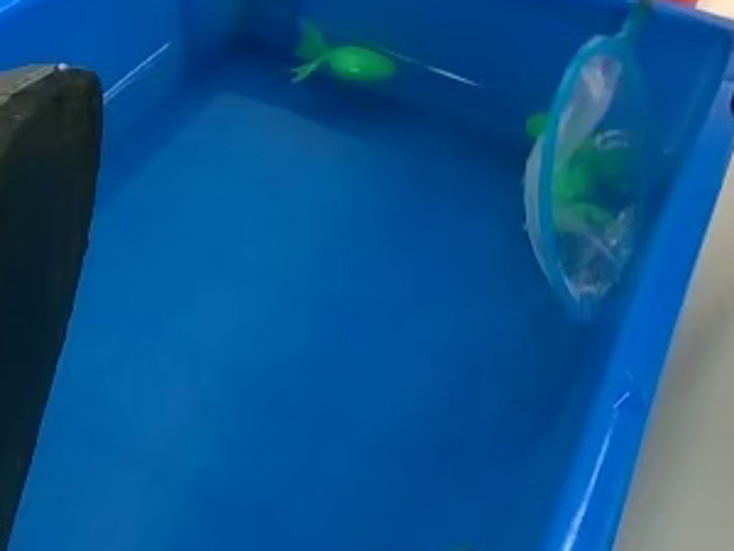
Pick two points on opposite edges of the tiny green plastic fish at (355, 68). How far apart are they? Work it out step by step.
Real span ≈ 3.7 cm
Opposite edges: (296, 51), (388, 78)
Span in pixels = √((388 − 296)² + (78 − 51)²) = 96 px
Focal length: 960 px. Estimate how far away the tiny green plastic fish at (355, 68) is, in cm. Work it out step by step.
Distance = focal length × real span ÷ span in pixels = 960 × 3.7 ÷ 96 = 37.0 cm
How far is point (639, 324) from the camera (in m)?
0.19
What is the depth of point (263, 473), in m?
0.23
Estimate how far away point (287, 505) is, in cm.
22.3
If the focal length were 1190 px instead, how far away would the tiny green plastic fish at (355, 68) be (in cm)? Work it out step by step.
Distance = focal length × real span ÷ span in pixels = 1190 × 3.7 ÷ 96 = 45.9 cm
